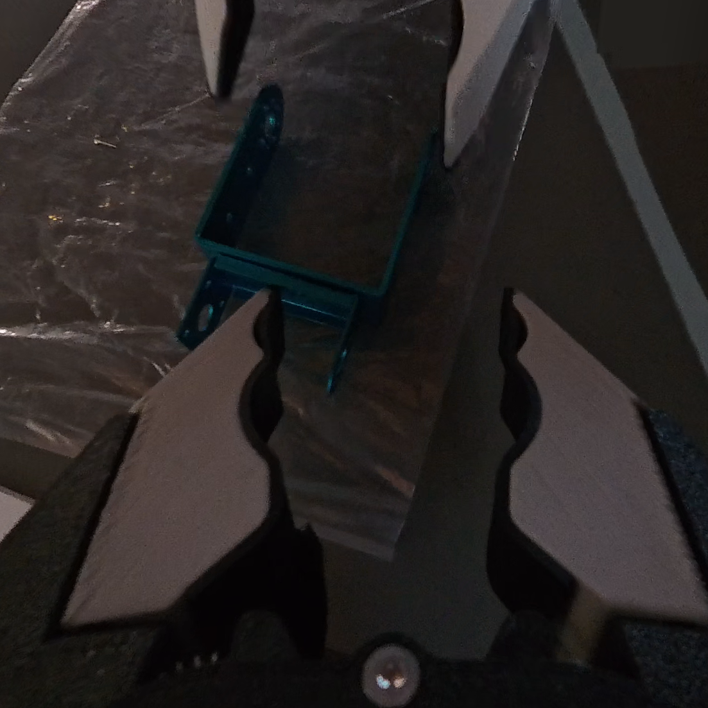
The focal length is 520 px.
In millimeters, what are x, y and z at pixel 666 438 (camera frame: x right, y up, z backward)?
(52, -14, -81)

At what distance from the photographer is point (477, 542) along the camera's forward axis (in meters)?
0.148

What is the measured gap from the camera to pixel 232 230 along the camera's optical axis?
169 mm

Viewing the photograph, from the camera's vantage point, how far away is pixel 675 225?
171 millimetres

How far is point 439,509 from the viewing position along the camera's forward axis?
5.92 inches

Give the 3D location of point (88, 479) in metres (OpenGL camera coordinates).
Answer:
(-0.039, -0.019, -0.082)

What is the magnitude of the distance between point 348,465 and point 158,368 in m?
0.065

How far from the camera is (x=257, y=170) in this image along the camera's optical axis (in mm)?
174

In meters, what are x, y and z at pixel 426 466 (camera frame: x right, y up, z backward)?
(0.023, -0.033, -0.154)

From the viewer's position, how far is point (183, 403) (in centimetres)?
9.6

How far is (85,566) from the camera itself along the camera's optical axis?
7.0 cm

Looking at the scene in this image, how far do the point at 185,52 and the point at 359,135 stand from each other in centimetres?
7.3

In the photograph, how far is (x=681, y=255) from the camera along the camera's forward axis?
16.8cm

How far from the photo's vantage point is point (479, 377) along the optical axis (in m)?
0.160
